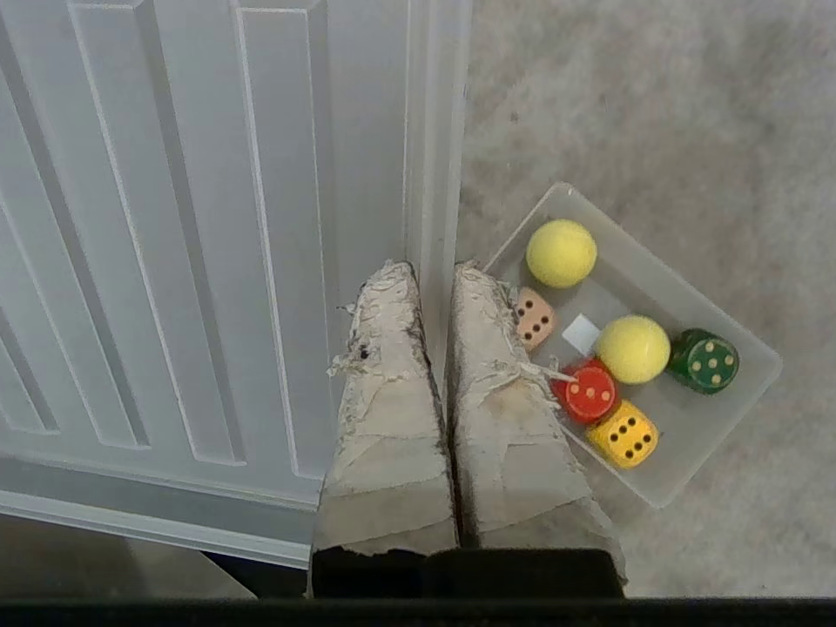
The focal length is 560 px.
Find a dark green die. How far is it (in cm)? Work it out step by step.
Location: (704, 360)
Edge pixels: (689, 388), (716, 335)
Apparent size = sqrt((716 - 689)**2 + (388 - 335)**2) = 59 px
True size ~ 5.5 cm
Distance = focal length * true size / apparent size = 560 * 5.5 / 59 = 52.2 cm
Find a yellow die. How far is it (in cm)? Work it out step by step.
Location: (623, 434)
Edge pixels: (603, 457), (645, 415)
Apparent size = sqrt((645 - 603)**2 + (457 - 415)**2) = 59 px
True size ~ 5.4 cm
Distance = focal length * true size / apparent size = 560 * 5.4 / 59 = 51.3 cm
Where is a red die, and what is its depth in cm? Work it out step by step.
Location: (584, 390)
Edge pixels: (569, 367), (604, 416)
Apparent size = sqrt((604 - 569)**2 + (416 - 367)**2) = 60 px
True size ~ 5.4 cm
Distance = focal length * true size / apparent size = 560 * 5.4 / 60 = 50.4 cm
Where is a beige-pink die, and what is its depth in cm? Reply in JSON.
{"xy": [534, 318], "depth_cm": 51.8}
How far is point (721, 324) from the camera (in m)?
0.511
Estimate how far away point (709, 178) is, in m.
0.564
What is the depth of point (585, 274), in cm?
52.3
